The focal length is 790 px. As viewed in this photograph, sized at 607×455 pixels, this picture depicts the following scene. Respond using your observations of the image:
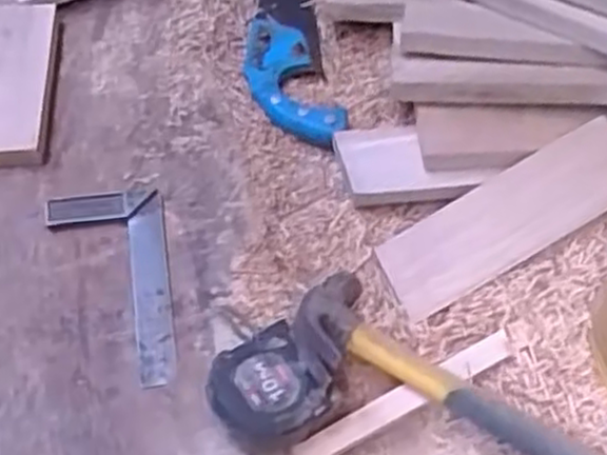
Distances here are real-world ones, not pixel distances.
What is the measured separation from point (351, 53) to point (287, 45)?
0.229 ft

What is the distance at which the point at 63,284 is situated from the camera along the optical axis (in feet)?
2.138

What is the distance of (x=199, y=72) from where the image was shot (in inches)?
31.75

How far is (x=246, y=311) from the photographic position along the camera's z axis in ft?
2.101

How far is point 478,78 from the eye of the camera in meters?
0.719

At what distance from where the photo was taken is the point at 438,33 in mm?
746

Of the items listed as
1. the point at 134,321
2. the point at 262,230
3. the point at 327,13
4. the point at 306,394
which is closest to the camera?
the point at 306,394

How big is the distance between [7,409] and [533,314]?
1.358 ft

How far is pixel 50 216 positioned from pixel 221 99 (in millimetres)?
206

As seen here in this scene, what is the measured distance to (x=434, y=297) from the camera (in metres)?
0.655

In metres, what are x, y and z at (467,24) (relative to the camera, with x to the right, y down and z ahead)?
(0.156, -0.193, 0.750)

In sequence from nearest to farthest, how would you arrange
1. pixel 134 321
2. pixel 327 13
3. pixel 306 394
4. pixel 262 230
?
pixel 306 394
pixel 134 321
pixel 262 230
pixel 327 13

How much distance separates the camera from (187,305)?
647 millimetres

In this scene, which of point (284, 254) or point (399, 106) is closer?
point (284, 254)

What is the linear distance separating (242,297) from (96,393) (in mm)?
136

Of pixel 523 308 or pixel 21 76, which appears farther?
pixel 21 76

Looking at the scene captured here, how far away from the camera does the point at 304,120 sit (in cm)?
76.1

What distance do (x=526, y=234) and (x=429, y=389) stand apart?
0.545 feet

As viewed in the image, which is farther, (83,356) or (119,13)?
(119,13)

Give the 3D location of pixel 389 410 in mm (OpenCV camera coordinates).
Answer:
(64, 136, 586)

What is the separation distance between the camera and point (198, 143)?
0.746 metres

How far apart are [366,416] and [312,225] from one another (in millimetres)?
197

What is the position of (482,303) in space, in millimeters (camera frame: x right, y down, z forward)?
(147, 63, 649)
